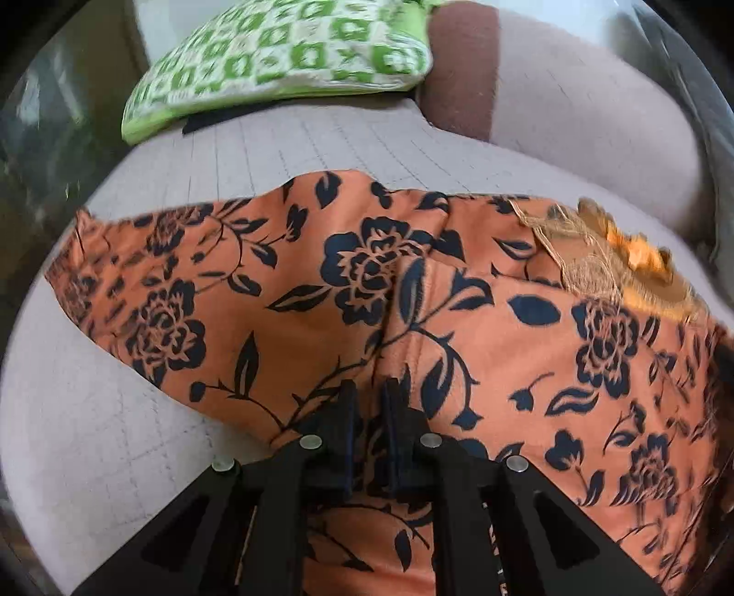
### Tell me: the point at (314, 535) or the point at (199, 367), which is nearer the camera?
point at (314, 535)

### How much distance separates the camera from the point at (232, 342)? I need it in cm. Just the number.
13.8

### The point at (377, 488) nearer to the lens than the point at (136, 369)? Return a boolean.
true

